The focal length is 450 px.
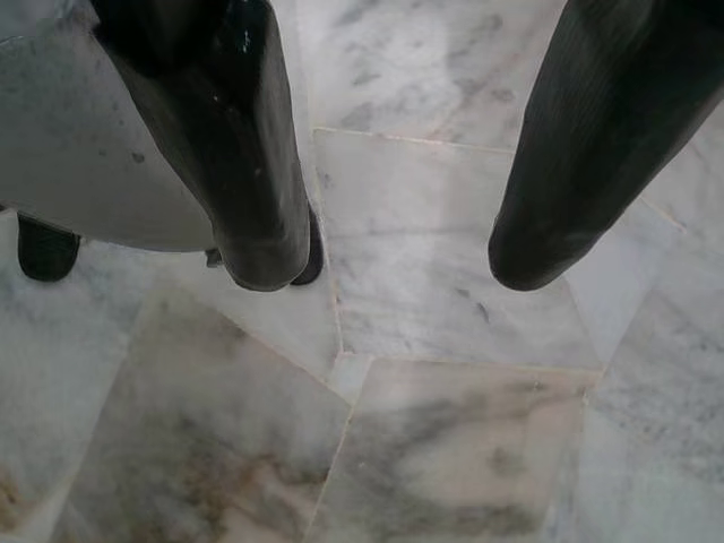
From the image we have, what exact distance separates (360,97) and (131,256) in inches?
15.02

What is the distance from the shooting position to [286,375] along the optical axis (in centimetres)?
60.7

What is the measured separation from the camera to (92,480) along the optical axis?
1.896 feet

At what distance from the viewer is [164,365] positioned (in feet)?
1.941

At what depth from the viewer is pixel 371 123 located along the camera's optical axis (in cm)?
63.0

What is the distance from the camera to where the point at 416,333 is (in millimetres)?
626

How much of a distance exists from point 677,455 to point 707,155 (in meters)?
0.461

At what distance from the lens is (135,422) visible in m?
0.585

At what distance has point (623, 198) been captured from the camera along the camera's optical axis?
6.7cm

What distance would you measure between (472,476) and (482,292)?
26.0cm

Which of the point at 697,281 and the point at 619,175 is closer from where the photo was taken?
the point at 619,175

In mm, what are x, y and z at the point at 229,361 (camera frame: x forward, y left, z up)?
(600, 183, -114)

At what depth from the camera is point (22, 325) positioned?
22.60 inches

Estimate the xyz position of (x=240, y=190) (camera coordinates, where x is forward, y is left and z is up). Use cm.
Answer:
(6.2, 1.7, 1.2)

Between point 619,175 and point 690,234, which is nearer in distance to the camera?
point 619,175

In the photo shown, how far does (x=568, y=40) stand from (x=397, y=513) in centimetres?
65.5

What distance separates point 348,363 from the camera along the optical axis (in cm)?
61.5

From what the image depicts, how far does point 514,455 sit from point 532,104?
0.647 meters

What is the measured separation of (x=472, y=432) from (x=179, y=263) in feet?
1.533

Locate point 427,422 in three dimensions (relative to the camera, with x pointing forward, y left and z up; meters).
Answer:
(0.621, -0.086, -0.203)

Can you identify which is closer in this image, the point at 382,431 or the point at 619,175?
the point at 619,175
